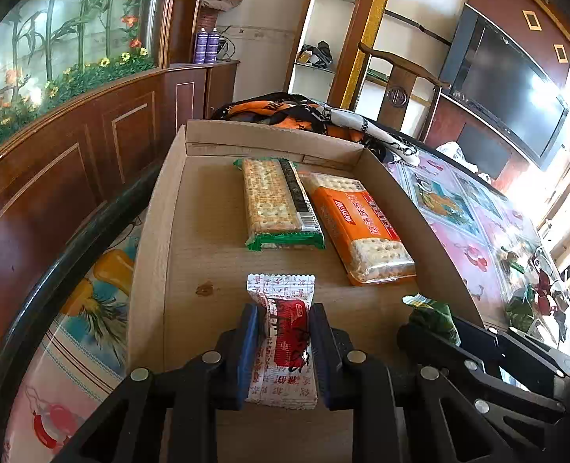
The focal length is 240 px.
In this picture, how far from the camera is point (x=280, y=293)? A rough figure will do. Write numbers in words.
one hundred twenty-five millimetres
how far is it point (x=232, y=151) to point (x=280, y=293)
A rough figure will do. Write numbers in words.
one hundred sixty-nine millimetres
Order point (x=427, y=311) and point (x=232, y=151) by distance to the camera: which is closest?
point (x=427, y=311)
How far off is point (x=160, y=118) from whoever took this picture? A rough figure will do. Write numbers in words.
one thousand twenty-four millimetres
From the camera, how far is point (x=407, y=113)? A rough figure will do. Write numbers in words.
one thousand two hundred ninety-seven millimetres
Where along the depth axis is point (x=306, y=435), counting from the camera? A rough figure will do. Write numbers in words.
eighty-nine millimetres
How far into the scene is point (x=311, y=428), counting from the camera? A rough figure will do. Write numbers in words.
ninety-two millimetres
